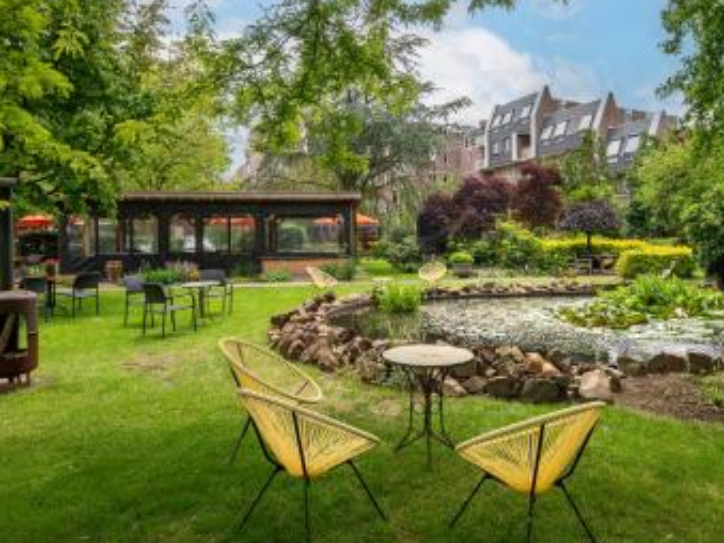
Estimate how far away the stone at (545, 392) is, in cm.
489.1
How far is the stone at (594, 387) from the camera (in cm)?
499.2
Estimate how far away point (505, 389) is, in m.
5.03
